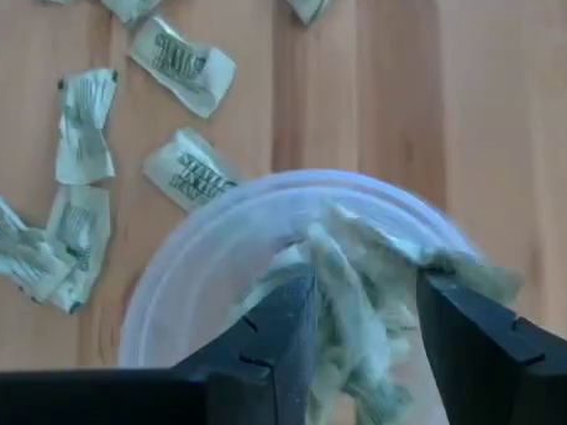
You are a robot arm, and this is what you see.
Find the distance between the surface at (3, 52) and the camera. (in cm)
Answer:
23.6 centimeters
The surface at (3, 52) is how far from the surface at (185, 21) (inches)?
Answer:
4.0 inches
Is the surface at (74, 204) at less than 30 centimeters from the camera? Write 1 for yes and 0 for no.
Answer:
1
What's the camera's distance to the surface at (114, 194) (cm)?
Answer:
21.6 centimeters
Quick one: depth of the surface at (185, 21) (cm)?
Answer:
22.3 centimeters
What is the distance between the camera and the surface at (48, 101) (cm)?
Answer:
22.8 centimeters
